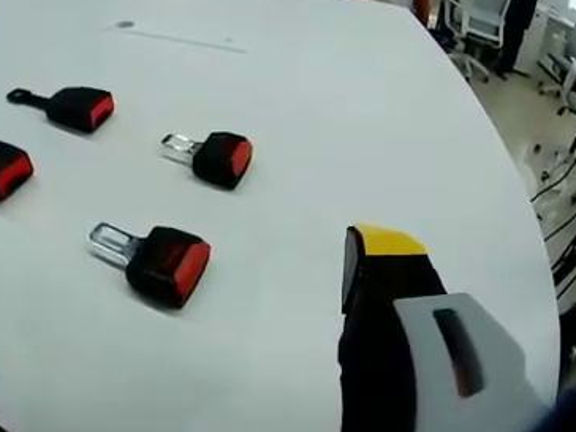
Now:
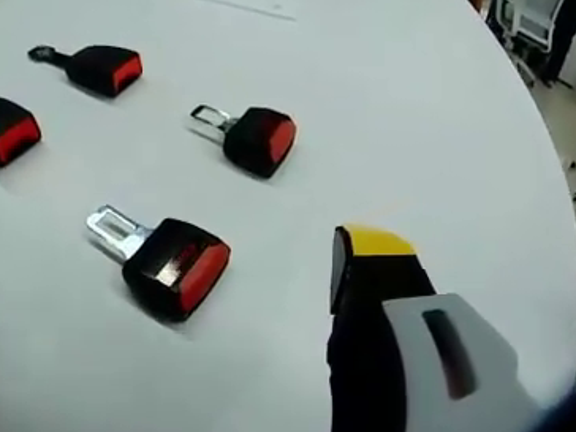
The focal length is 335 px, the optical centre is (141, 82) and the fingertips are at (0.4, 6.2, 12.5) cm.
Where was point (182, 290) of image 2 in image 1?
[177, 281]
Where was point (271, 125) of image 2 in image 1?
[231, 146]
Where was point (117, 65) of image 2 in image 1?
[93, 104]
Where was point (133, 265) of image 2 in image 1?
[133, 267]
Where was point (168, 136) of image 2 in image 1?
[142, 162]
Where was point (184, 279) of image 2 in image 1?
[177, 273]
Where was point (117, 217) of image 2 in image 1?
[113, 232]
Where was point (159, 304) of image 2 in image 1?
[158, 295]
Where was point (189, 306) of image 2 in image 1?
[183, 294]
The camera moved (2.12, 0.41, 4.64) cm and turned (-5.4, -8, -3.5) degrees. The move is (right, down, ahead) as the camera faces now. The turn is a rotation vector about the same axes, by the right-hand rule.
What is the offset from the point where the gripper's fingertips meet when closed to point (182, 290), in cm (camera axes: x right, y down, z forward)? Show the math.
In image 1: (177, 281)
Lens distortion: large, but it has little effect on this depth
Without the rotation = (177, 281) rotated by (5.4, 8, 3.5) degrees = (211, 247)
Disparity in y = 247 − 290 = -43 px
Pixels from centre = 247 − 82 = 165 px
Depth = (focal length × move down − pixels from centre × move ahead) ÷ disparity = (335 × 0.41 − 165 × 4.64) ÷ (-43) = (137.35 − 765.6) ÷ (-43) = -628.25 ÷ (-43) = 14.6 cm
Right of the camera ≈ 2.1 cm
Down from the camera ≈ 10.6 cm
Offset = (right, down, depth) − fingertips = (2.1, 10.6, 14.6) − (0.4, 6.2, 12.5) = (1.7, 4.4, 2.1) cm
Between the fingers? no
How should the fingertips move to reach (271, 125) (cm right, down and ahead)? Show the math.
In image 1: (231, 146)
Lens distortion: small
Without the rotation = (231, 146) rotated by (5.4, 8, 3.5) degrees = (278, 123)
Disparity in x = 278 − 271 = 7 px, too small to triangulate
Estimated depth ≈ 24.5 cm
Right of the camera ≈ 10.1 cm
Down from the camera ≈ 3.3 cm
Offset = (right, down, depth) − fingertips = (10.1, 3.3, 24.5) − (0.4, 6.2, 12.5) = (9.7, -2.9, 12.0) cm
Between the fingers? no
